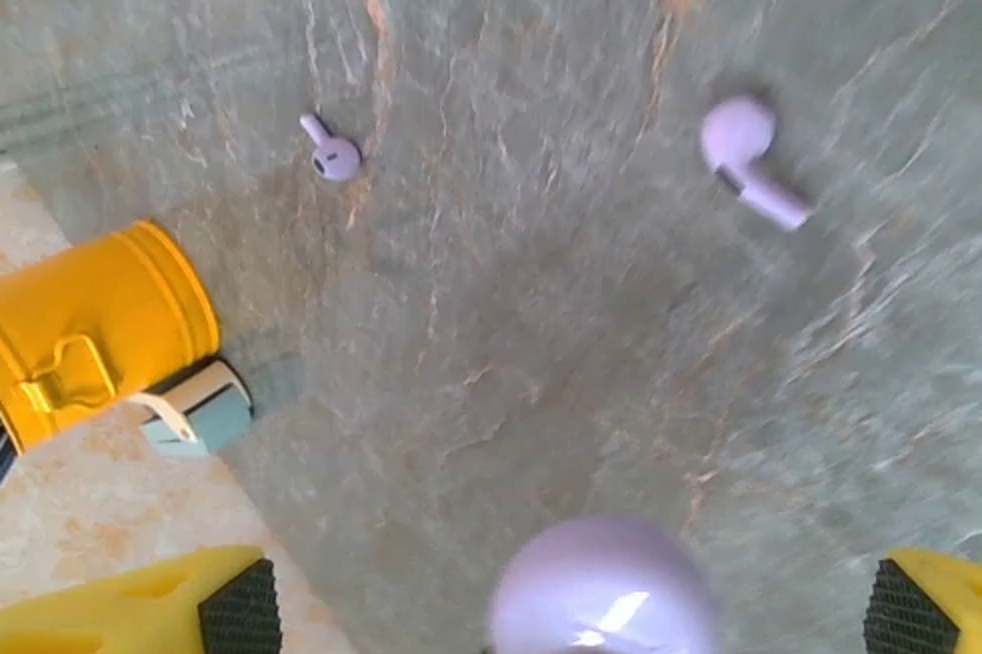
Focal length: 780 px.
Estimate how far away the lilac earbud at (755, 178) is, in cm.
18.0
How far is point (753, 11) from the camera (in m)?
0.168
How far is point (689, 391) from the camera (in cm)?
23.3
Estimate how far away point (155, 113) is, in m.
0.385
